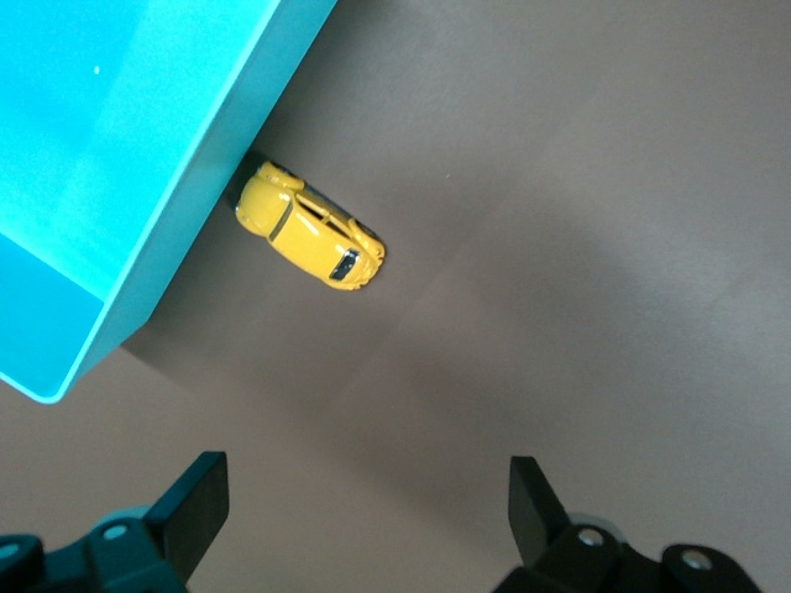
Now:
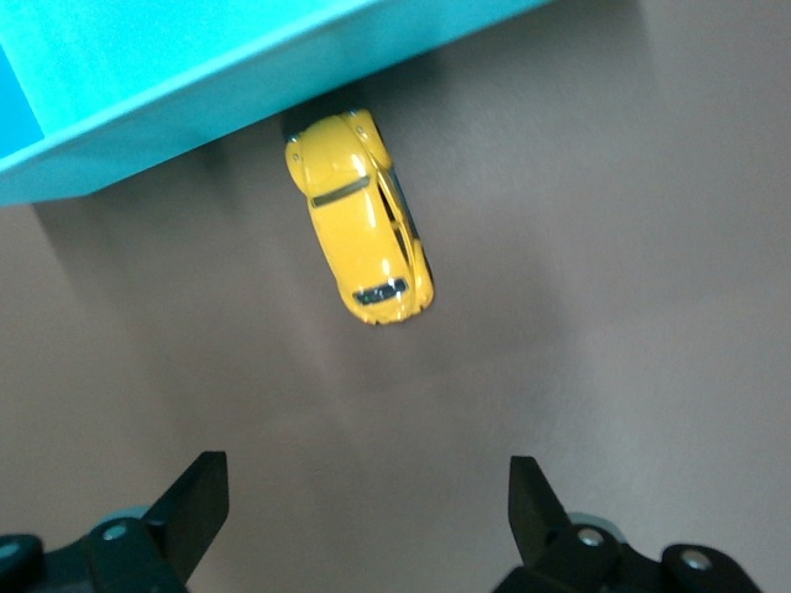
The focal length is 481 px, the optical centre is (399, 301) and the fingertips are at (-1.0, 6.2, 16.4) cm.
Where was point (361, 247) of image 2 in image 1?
[316, 244]
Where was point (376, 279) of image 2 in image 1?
[336, 259]
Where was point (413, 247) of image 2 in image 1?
[348, 225]
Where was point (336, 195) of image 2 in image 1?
[280, 225]
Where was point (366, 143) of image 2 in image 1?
[278, 182]
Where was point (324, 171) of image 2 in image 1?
[265, 216]
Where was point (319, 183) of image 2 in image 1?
[267, 224]
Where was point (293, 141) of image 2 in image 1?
[237, 209]
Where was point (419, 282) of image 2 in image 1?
[366, 244]
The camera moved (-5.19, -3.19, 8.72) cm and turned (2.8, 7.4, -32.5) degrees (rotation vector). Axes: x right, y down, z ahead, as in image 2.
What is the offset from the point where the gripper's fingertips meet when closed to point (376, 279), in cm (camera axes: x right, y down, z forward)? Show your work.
Match in image 1: (336, 259)
Lens distortion: small
Corrected for the turn = (336, 259) rotated by (-2.8, -7.4, 32.5) degrees = (302, 236)
Disparity in x = 302 - 376 = -74 px
Pixels from centre = 302 - 399 = -97 px
Depth = (focal length * move right - pixels from centre * move ahead) / disparity = (481 * (-5.19) - (-97) * 8.72) / (-74) = (-2496.39 - (-845.84)) / (-74) = -1650.55 / (-74) = 22.3 cm
Right of the camera = (x - centre x) * depth / focal length = (376 - 399) * 22.3 / 481 = -1.1 cm
Down from the camera = (y - centre y) * depth / focal length = (279 - 301) * 22.3 / 481 = -1.0 cm
From the fingertips = (right, down, depth) - fingertips = (-1.1, -1.0, 22.3) - (-1.0, 6.2, 16.4) = (-0.1, -7.2, 5.9) cm
Between the fingers? no
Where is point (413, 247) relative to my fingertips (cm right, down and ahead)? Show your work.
Match in image 1: (348, 225)
Lens distortion: small
Corrected for the turn = (348, 225) rotated by (-2.8, -7.4, 32.5) degrees = (331, 214)
Disparity in x = 331 - 413 = -82 px
Pixels from centre = 331 - 399 = -68 px
Depth = (focal length * move right - pixels from centre * move ahead) / disparity = (481 * (-5.19) - (-68) * 8.72) / (-82) = (-2496.39 - (-592.96)) / (-82) = -1903.43 / (-82) = 23.2 cm
Right of the camera = (x - centre x) * depth / focal length = (413 - 399) * 23.2 / 481 = 0.7 cm
Down from the camera = (y - centre y) * depth / focal length = (247 - 301) * 23.2 / 481 = -2.6 cm
From the fingertips = (right, down, depth) - fingertips = (0.7, -2.6, 23.2) - (-1.0, 6.2, 16.4) = (1.7, -8.8, 6.8) cm
Between the fingers? no
